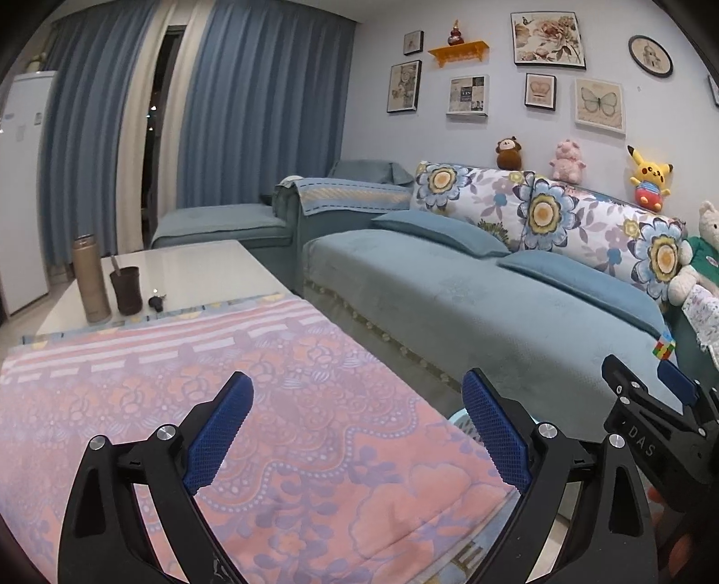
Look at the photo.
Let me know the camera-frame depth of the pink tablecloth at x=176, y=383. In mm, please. 314 mm.
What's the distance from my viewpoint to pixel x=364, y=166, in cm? 203.4 cm.
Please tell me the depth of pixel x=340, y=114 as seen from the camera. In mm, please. 2341 mm.
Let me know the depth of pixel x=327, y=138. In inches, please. 93.6 in.
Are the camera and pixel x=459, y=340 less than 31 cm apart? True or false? False.
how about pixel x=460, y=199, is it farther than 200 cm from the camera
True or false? False.
